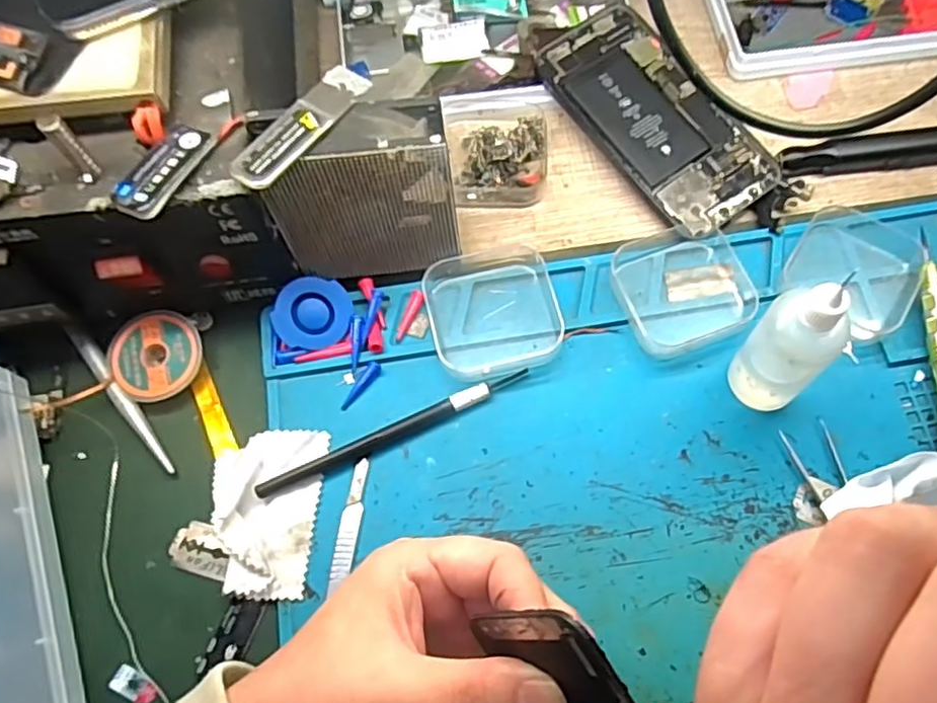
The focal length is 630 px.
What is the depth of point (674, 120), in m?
0.350
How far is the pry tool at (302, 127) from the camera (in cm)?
25.3
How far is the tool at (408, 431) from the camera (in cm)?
30.2
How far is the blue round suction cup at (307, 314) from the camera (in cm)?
31.0
